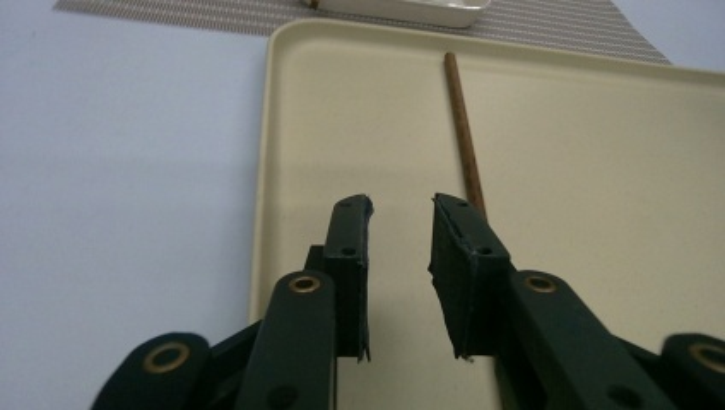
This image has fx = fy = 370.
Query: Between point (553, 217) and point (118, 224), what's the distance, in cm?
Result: ~18.2 cm
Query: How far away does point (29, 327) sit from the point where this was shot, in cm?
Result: Approximately 10.7 cm.
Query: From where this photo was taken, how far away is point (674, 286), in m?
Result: Looks like 0.164 m.
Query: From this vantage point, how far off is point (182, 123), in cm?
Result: Roughly 16.6 cm from the viewpoint.
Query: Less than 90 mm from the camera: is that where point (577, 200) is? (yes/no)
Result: No.
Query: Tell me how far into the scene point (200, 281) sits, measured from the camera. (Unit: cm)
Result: It's 12.5 cm away.
